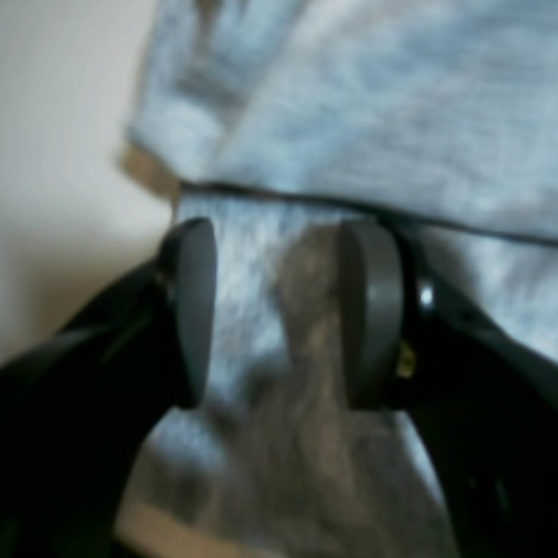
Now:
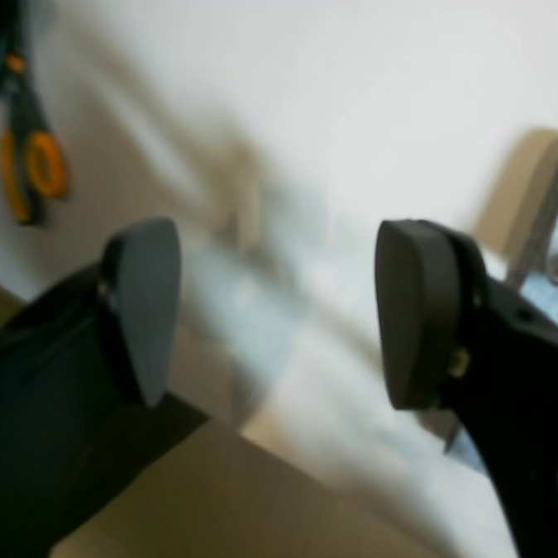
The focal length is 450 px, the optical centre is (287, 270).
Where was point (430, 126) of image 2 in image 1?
out of view
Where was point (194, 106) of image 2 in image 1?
out of view
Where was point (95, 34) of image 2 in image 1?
out of view
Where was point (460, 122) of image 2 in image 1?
out of view
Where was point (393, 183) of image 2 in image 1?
out of view
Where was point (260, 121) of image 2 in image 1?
out of view
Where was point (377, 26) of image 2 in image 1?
out of view
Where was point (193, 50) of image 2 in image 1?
out of view
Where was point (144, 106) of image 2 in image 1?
out of view
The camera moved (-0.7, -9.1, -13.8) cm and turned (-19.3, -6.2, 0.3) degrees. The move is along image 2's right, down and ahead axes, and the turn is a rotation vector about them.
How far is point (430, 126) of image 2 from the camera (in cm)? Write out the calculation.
Match in image 1: out of view, so can't triangulate
Estimated depth ~ 19.4 cm
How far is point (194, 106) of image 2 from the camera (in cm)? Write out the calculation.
Match in image 1: out of view, so can't triangulate
Estimated depth ~ 25.9 cm
